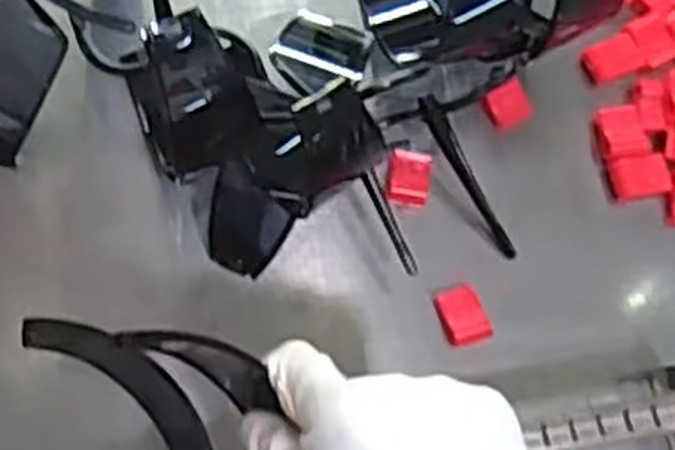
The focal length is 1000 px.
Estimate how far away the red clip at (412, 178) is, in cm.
51.5
